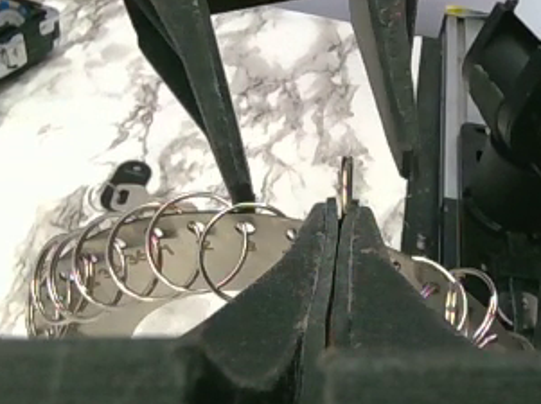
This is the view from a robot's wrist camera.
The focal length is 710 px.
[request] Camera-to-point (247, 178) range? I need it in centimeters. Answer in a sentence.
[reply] That's 17.4cm.
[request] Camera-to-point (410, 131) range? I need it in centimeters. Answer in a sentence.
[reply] That's 17.2cm.
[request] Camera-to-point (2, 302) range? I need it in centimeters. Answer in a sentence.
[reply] That's 40.3cm.
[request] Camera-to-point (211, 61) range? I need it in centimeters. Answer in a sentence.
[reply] That's 16.7cm.
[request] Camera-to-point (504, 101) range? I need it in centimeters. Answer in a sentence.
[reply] That's 38.9cm.
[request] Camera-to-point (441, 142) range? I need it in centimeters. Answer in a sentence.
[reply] That's 54.6cm.
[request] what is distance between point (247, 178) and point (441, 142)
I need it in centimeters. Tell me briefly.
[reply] Around 40.0cm.
